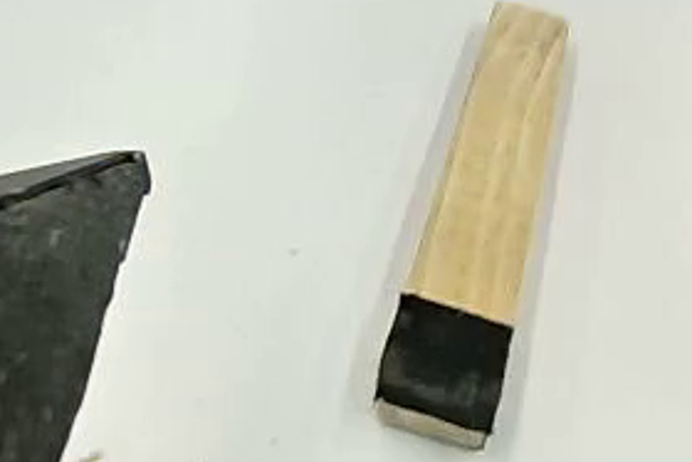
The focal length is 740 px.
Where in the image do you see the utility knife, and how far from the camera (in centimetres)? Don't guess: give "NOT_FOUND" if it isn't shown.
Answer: NOT_FOUND
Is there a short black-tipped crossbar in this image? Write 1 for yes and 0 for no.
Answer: 1
